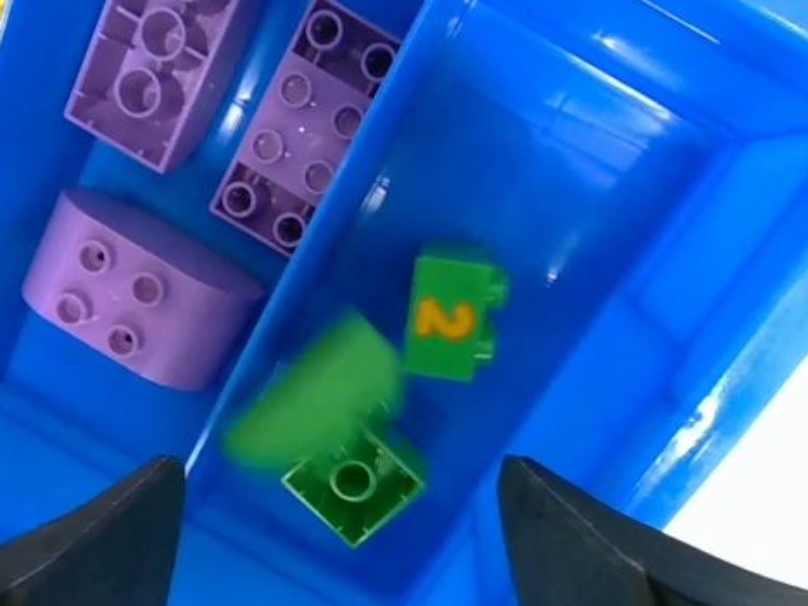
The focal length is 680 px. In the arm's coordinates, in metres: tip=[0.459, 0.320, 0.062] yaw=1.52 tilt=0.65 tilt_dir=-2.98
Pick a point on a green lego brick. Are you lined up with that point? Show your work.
Green lego brick: pixel (456, 282)
Spot straight below the gripper: (362, 420)
Error right in the picture ≈ 0.024 m
Error up in the picture ≈ 0.038 m
Picture right, in the arm's axes = (cos(yaw), sin(yaw)) = (cos(1.52), sin(1.52)) = (0.051, 0.999)
Picture up, in the arm's axes = (-sin(yaw), cos(yaw)) = (-0.999, 0.051)
Move = error right · picture right + error up · picture up = 0.024 · (0.051, 0.999) + 0.038 · (-0.999, 0.051) = (-0.037, 0.026) m
Target = tip + move = (0.459, 0.320) + (-0.037, 0.026) = (0.422, 0.346) m
Length of the move = √((-0.037)² + 0.026²) = 0.045 m
Lined up (within 0.02 m)? 0.045 ≥ 0.02, so no
